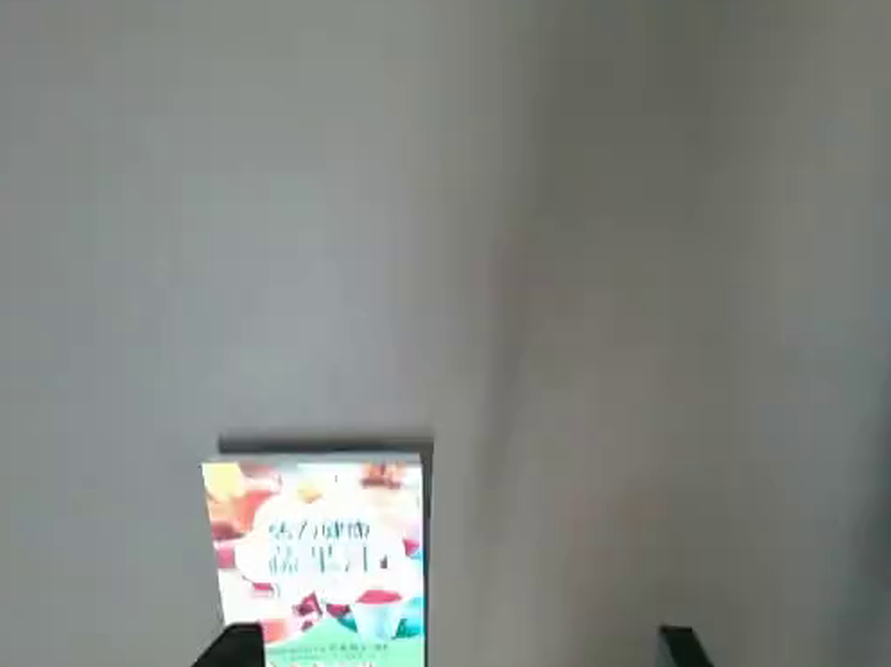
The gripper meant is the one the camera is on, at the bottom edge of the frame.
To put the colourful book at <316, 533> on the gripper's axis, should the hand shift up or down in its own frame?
down

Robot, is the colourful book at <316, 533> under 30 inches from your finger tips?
yes

